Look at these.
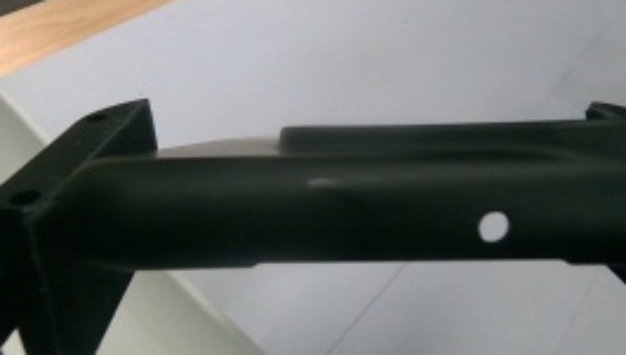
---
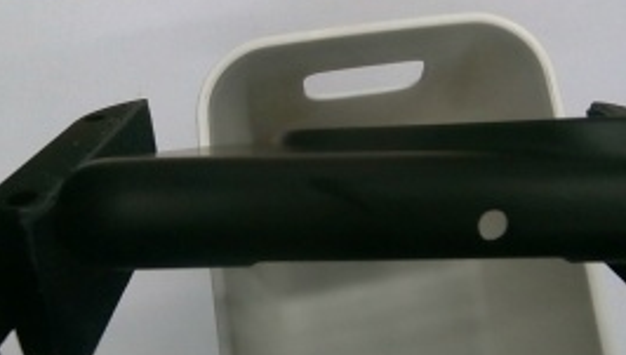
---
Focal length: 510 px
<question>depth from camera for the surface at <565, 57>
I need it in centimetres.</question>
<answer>23</answer>
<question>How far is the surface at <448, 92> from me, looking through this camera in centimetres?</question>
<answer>18</answer>
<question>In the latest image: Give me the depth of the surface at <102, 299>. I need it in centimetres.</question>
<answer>9</answer>
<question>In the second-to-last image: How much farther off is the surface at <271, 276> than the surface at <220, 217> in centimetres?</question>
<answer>22</answer>
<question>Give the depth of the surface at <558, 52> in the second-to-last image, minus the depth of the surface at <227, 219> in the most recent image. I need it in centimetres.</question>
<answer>39</answer>
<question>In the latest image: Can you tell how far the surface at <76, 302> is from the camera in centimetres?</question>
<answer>8</answer>
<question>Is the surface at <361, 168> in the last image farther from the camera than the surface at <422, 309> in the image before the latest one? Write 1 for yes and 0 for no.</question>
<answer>0</answer>
